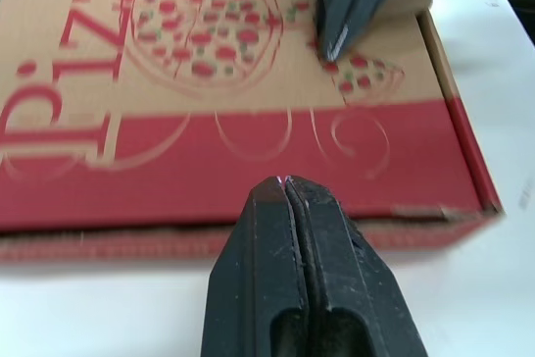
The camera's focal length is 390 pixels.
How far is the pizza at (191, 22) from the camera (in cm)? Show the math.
True size ≈ 7.5 cm
Opposite edges: (131, 21), (282, 25)
Size in pixels = sqrt((282 - 131)^2 + (25 - 21)^2) = 151 px
Distance = focal length * true size / size in pixels = 390 * 7.5 / 151 = 19.4 cm
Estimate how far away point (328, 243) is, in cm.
6.6
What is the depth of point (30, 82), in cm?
17.2
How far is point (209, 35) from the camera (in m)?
0.184
